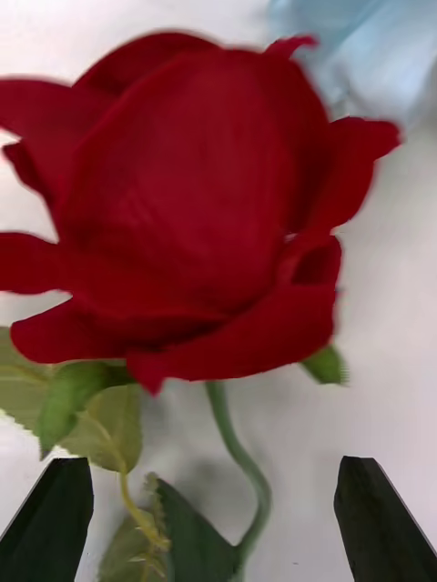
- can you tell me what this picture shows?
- a red rose with a curved green stem and some leaves is on a pale surface, with two dark gripper fingers at the bottom corners and something blurry and light blue at the top right.
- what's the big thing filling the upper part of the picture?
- it's the head of a red rose.
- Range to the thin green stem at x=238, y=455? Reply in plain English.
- Around 5.0 inches.
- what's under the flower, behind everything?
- a pale, whitish surface is under the flower.
